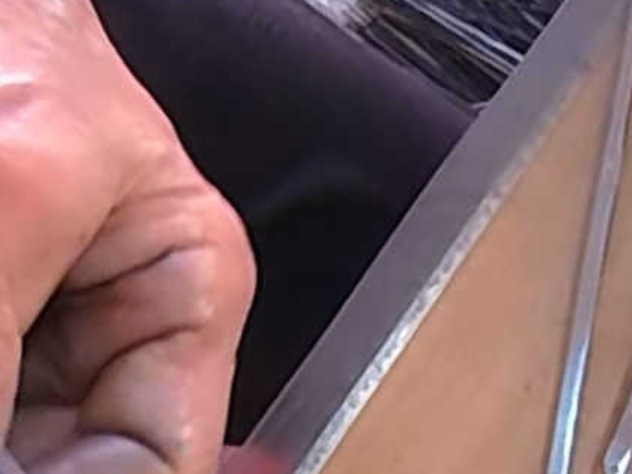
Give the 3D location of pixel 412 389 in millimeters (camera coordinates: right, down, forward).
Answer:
(22, 34, 232)

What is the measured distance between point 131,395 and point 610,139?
13.0 cm

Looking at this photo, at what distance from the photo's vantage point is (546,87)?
25.5 cm

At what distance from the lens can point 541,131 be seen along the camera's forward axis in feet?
0.82

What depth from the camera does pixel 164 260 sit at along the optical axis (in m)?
0.18

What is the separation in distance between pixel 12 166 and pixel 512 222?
12.4 centimetres

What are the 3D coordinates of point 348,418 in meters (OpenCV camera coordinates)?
(0.007, 0.039, 0.229)

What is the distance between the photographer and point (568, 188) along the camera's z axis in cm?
24.3

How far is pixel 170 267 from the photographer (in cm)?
18.0

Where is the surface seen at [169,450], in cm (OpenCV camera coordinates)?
(-2.2, 3.3, 16.6)

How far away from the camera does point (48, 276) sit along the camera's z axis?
0.17 m

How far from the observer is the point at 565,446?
0.725ft

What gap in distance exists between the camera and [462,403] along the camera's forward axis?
9.06 inches

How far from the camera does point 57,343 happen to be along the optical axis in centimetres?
18.2
